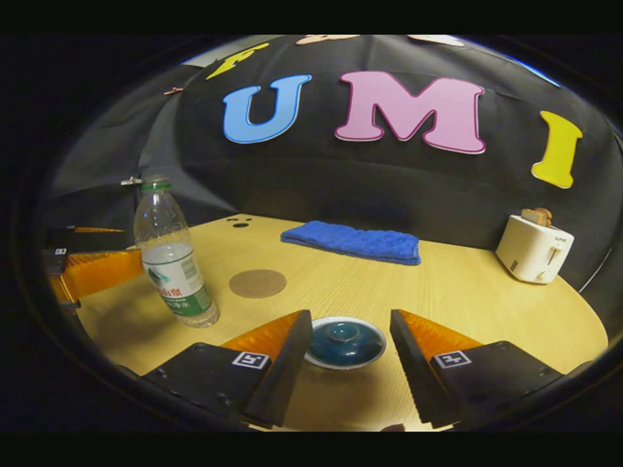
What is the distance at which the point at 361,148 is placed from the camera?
1.633 feet

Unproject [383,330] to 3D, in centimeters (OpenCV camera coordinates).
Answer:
(8.9, 14.4, 22.9)

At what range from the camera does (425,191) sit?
1.587 ft

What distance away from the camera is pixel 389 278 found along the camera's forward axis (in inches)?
14.62

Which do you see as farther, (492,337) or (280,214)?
(280,214)

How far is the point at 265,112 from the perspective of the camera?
521mm

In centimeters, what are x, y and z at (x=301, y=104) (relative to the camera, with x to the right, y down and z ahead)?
(-5.1, -41.9, 49.0)

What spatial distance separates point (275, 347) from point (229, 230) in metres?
0.605

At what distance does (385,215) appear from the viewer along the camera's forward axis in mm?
573

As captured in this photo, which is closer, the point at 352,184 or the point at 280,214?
the point at 352,184

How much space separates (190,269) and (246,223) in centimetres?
52.5

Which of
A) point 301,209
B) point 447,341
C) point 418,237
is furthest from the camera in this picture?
point 301,209

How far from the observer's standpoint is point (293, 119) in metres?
0.513

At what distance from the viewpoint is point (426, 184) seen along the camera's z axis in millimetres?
472

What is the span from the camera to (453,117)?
0.342 metres

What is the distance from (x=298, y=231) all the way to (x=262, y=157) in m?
0.307

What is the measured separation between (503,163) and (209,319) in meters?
0.714

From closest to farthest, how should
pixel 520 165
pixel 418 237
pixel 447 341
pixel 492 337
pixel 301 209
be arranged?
pixel 447 341
pixel 492 337
pixel 520 165
pixel 418 237
pixel 301 209

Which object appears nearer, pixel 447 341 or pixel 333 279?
pixel 447 341

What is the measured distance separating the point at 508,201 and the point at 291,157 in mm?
657

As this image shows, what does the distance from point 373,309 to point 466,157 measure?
473mm

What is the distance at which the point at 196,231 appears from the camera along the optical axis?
62.2 centimetres

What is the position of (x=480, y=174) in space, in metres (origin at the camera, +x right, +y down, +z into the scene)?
(0.426, -0.182, 0.382)
